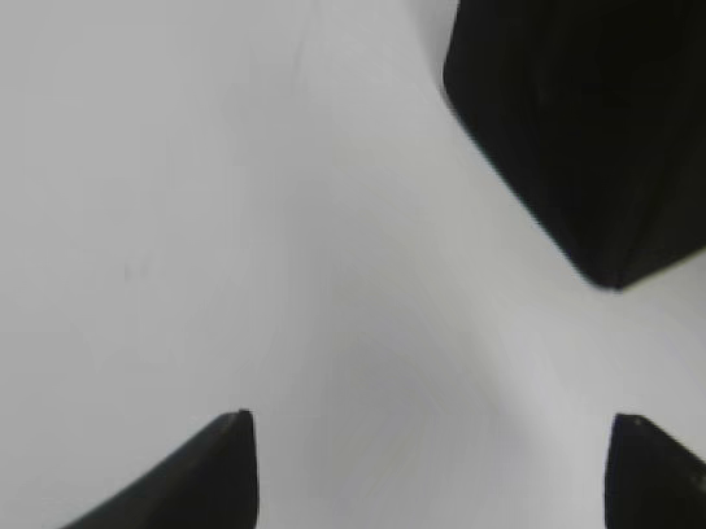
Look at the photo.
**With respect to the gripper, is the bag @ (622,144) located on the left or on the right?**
right

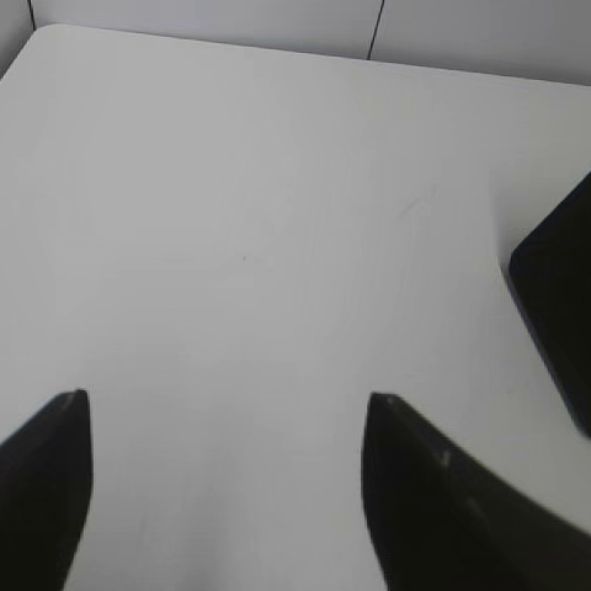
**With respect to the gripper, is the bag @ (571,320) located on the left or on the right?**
right

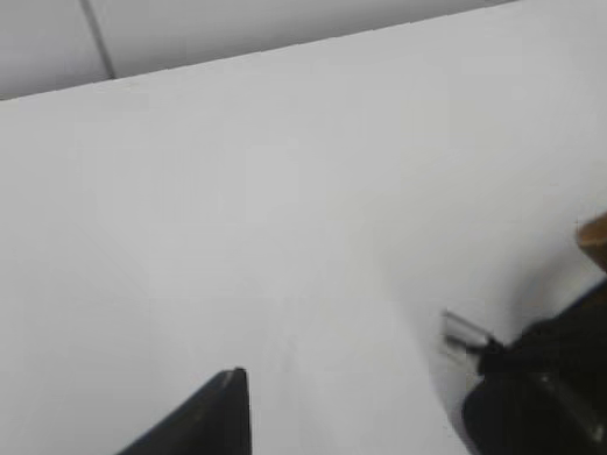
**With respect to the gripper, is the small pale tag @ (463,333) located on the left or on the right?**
right

